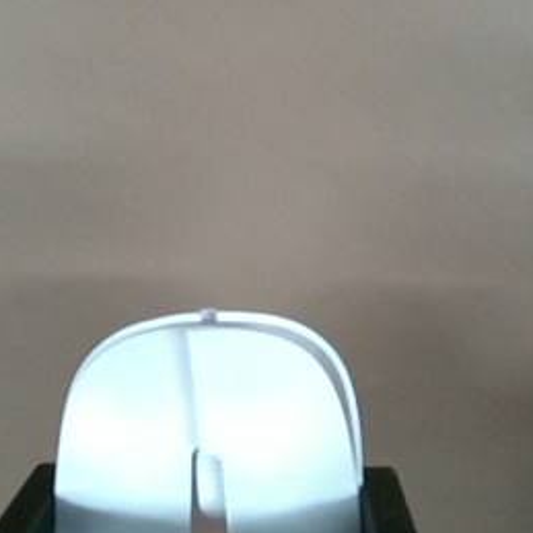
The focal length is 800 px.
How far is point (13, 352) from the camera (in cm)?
23.4
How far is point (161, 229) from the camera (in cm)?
23.0
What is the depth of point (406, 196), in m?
0.23
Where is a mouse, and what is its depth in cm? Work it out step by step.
Location: (208, 453)
Edge pixels: (56, 512), (359, 512)
Apparent span = 359 − 56 = 303 px
Physical span ≈ 5.2 cm
Depth = focal length × physical span / apparent span = 800 × 5.2 / 303 = 13.7 cm
